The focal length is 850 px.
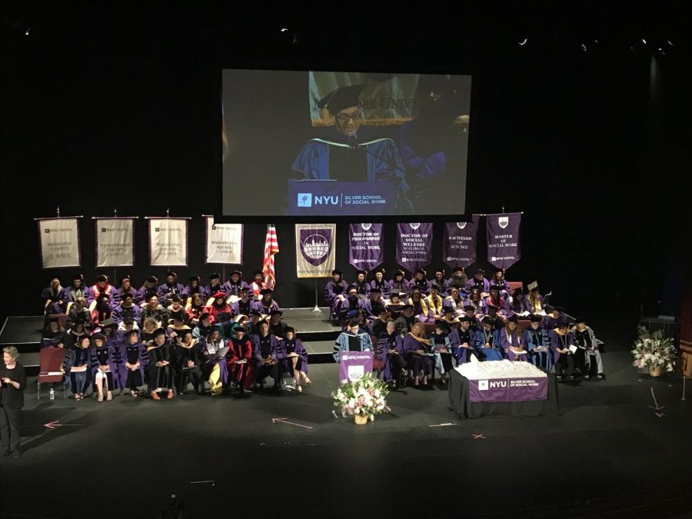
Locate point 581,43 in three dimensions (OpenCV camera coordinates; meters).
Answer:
(4.45, -4.08, 16.11)

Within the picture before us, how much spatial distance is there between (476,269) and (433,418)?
7350 millimetres

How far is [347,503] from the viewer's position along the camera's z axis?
983cm

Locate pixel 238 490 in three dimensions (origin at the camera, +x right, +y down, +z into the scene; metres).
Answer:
(-1.27, 2.74, 10.12)

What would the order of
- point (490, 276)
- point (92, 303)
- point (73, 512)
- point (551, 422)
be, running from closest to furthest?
point (73, 512)
point (551, 422)
point (92, 303)
point (490, 276)

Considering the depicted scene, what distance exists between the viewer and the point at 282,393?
1379 centimetres

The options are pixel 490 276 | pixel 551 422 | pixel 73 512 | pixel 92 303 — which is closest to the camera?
pixel 73 512

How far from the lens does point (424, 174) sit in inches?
661

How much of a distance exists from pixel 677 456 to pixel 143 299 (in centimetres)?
975

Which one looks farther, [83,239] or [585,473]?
[83,239]

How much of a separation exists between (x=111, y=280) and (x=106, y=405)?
203 inches

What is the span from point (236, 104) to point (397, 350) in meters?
5.43

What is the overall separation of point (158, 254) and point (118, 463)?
727cm

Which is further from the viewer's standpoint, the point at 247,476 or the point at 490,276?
the point at 490,276

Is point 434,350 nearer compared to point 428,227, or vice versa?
point 434,350

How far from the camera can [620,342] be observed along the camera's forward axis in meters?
17.1

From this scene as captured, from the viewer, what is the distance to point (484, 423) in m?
12.5

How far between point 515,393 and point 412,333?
2.34 metres

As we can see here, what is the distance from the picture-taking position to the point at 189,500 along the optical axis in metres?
9.80

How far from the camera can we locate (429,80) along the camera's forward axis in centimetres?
1636

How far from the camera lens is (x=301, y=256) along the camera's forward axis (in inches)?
707

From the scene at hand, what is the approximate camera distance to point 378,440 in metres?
11.8

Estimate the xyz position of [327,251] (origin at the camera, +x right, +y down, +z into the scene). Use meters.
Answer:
(-0.40, -0.18, 18.08)
